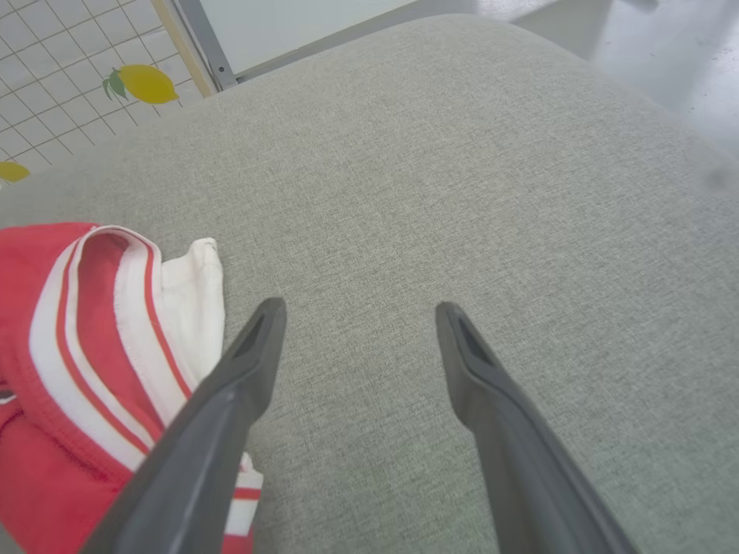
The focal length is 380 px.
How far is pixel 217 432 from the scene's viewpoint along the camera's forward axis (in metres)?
0.07

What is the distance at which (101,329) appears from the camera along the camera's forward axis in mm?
171

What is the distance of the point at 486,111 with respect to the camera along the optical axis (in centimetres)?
25.5

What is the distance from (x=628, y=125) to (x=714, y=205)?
0.07 metres

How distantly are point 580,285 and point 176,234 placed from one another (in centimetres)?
21.8

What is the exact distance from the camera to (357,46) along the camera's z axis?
33.0cm

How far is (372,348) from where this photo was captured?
0.559 feet

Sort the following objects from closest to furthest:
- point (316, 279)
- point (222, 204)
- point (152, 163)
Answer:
point (316, 279)
point (222, 204)
point (152, 163)

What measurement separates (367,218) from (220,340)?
0.10 m

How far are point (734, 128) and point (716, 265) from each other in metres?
0.77

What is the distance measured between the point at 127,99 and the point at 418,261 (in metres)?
0.80

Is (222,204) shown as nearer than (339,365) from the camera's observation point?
No

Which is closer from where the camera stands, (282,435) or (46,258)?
(282,435)

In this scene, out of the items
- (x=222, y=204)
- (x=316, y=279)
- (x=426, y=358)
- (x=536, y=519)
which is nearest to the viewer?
(x=536, y=519)

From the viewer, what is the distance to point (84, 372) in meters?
0.15

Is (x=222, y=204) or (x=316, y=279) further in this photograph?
(x=222, y=204)

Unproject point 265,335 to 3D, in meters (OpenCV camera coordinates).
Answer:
(-0.025, 0.014, 0.092)

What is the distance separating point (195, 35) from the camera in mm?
786

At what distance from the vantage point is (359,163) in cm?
23.7

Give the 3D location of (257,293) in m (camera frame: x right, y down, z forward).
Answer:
(-0.057, 0.008, 0.191)

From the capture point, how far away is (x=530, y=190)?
8.39 inches

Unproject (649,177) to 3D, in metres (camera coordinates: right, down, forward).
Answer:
(0.153, -0.055, 0.213)

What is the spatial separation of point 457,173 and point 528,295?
0.09 meters
